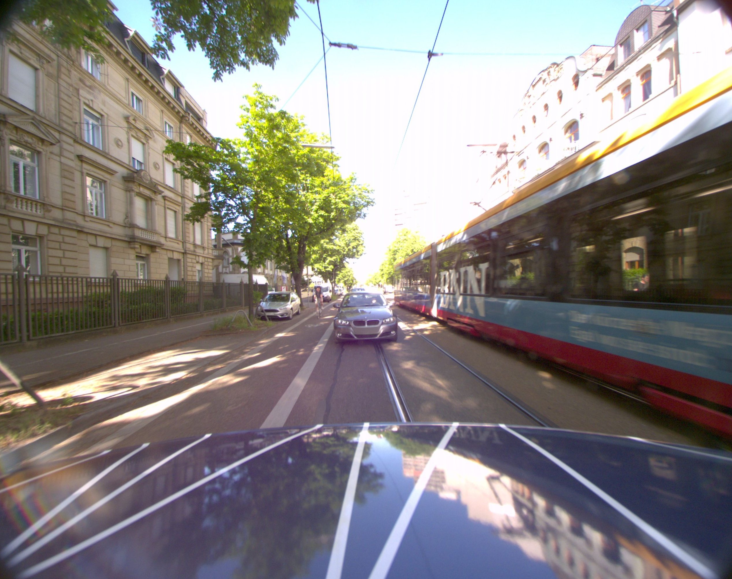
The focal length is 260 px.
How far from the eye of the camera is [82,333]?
8.77 meters

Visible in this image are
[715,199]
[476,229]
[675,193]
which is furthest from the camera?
[476,229]

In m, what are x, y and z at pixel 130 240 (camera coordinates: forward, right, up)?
(16.62, -14.71, 3.08)

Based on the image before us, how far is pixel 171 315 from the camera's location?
12309mm

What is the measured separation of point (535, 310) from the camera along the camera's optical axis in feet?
14.2

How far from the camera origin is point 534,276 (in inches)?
178

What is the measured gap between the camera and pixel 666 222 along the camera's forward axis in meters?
4.33

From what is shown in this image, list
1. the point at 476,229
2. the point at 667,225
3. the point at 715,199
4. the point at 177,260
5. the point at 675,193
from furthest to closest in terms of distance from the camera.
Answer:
the point at 177,260
the point at 476,229
the point at 667,225
the point at 715,199
the point at 675,193

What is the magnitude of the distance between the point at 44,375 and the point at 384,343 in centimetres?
698

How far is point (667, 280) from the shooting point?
4608mm

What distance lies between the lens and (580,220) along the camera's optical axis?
3.52m

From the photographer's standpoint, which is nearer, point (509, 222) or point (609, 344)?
point (609, 344)

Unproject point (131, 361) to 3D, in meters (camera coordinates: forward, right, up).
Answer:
(6.31, -5.58, -1.72)

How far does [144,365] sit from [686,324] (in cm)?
906

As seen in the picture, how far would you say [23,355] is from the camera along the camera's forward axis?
661 cm

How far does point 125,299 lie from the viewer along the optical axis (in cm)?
1071

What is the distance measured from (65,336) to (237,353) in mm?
5563

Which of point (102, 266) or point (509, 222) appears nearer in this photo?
point (509, 222)

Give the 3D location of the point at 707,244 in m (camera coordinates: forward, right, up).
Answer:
(4.08, 5.33, 0.69)

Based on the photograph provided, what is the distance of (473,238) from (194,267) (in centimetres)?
2420

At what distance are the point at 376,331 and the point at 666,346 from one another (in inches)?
192

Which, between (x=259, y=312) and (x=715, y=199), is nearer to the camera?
(x=715, y=199)

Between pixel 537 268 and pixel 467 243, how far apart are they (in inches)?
109
